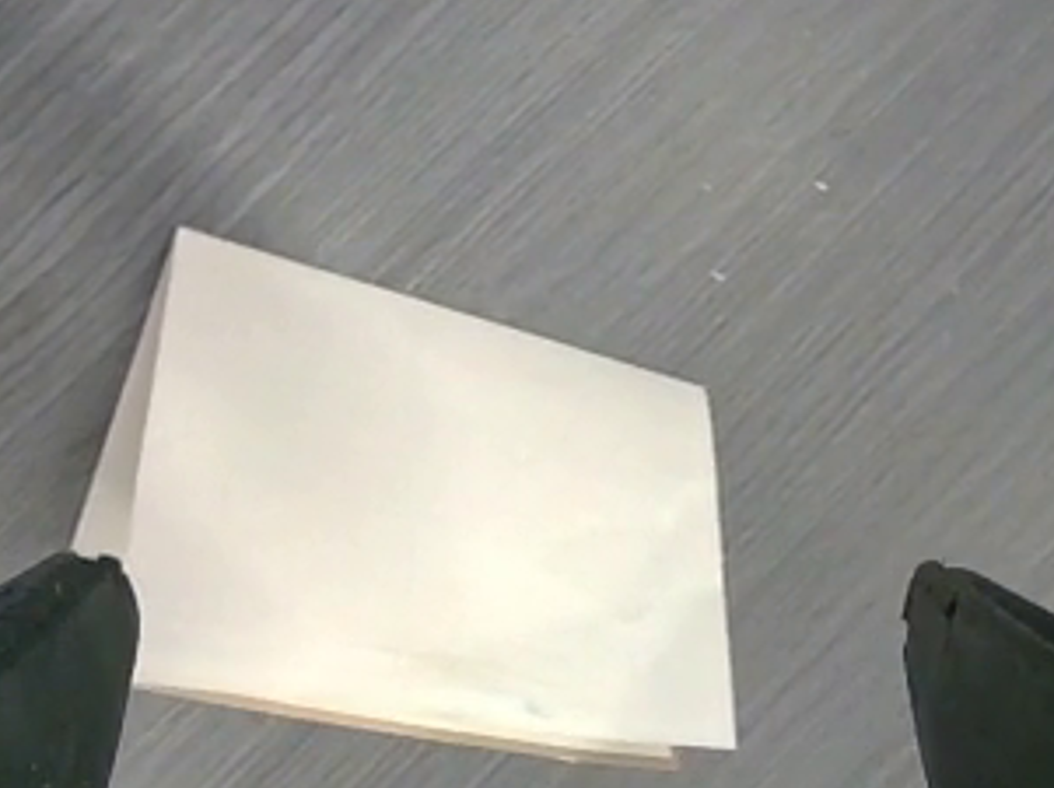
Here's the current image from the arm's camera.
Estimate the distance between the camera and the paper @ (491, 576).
Approximately 28.7 cm.
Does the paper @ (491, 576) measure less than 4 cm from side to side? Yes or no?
no
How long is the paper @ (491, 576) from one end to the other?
Maybe 13.6 cm.
